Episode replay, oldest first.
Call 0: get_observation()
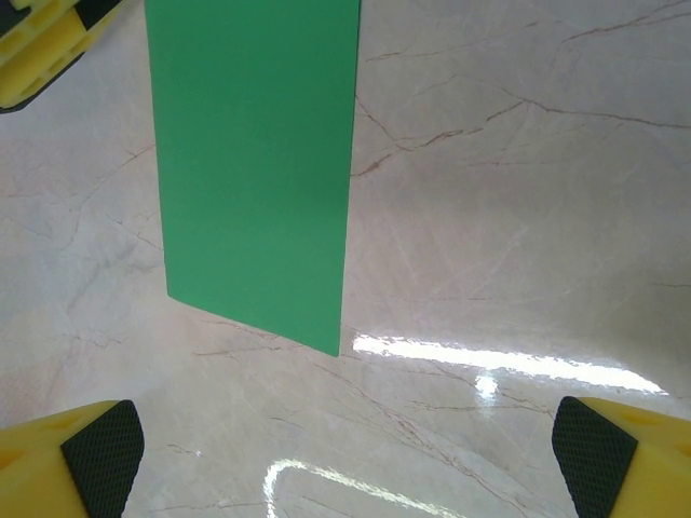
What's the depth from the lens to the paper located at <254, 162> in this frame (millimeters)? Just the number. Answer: 159
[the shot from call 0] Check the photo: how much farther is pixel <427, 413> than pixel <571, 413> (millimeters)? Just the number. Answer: 58
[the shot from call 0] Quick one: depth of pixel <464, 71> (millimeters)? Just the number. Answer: 112
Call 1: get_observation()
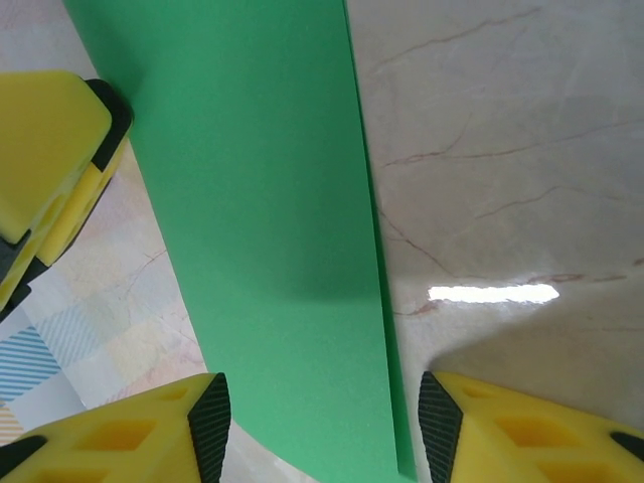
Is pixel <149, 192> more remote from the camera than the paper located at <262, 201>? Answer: Yes
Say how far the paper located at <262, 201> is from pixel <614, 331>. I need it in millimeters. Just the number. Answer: 77
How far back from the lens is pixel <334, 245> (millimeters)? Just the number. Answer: 92
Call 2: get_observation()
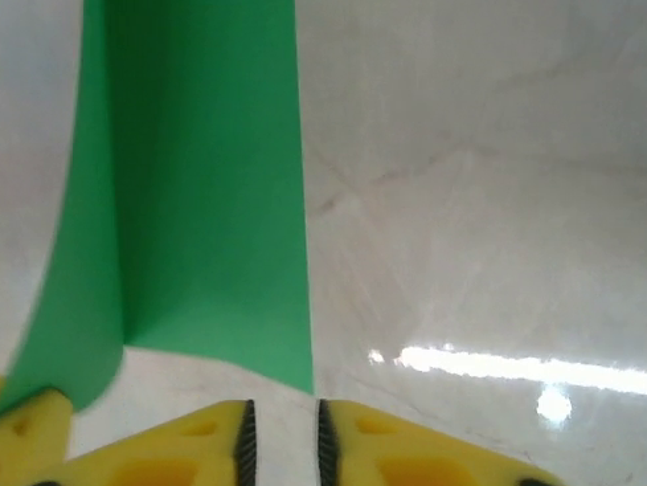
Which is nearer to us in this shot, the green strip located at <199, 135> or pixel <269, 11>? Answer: pixel <269, 11>
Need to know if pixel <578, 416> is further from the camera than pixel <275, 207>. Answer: No
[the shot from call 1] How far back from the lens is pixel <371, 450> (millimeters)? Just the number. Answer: 121
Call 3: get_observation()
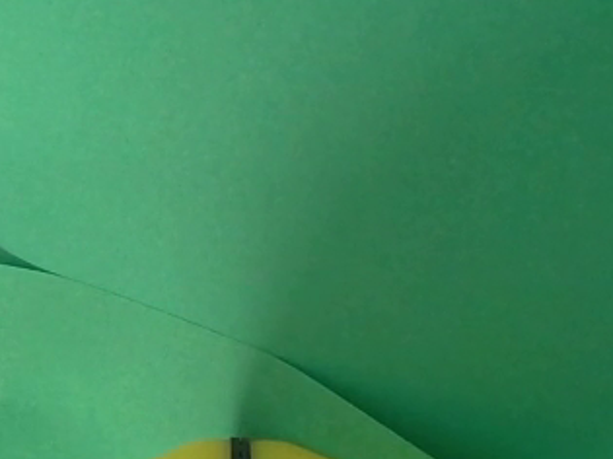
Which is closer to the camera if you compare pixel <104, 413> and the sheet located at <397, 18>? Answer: sheet located at <397, 18>
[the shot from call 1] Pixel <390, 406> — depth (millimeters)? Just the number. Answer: 106
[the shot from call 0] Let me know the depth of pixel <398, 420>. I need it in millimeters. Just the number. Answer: 152
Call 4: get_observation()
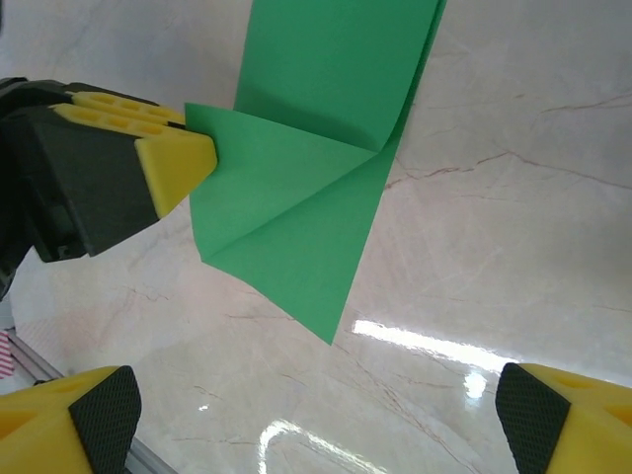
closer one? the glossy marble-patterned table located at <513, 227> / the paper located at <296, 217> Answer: glossy marble-patterned table
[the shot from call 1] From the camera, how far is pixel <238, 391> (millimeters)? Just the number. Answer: 170
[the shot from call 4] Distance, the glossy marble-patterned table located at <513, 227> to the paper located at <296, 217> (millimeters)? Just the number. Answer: 96
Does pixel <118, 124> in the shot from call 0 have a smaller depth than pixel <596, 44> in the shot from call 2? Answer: No
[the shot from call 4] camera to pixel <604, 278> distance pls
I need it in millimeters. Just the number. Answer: 115
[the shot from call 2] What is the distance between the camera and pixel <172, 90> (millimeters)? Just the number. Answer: 189
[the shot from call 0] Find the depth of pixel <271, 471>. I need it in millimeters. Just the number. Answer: 199
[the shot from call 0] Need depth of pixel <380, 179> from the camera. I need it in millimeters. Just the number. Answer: 133
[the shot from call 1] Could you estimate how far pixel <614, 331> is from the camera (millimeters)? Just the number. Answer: 61
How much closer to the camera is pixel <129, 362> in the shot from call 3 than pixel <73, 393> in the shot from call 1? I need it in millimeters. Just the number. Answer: 548
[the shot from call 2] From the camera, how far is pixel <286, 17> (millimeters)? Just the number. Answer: 153
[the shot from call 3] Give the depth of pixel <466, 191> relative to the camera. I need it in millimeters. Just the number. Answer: 68
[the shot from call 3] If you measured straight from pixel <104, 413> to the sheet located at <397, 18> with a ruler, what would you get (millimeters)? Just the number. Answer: 67
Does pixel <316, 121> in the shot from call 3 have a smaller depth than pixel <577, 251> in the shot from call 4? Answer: Yes
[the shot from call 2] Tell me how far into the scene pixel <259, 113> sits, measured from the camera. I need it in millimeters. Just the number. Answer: 169
